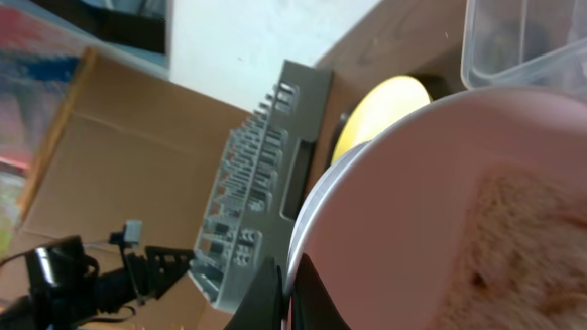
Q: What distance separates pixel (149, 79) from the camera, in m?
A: 1.12 meters.
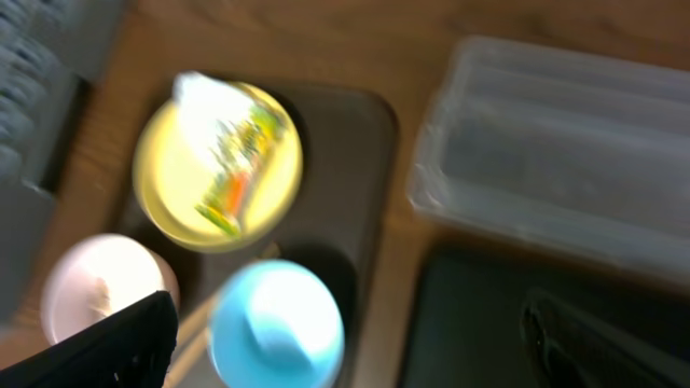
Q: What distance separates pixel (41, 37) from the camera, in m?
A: 0.39 meters.
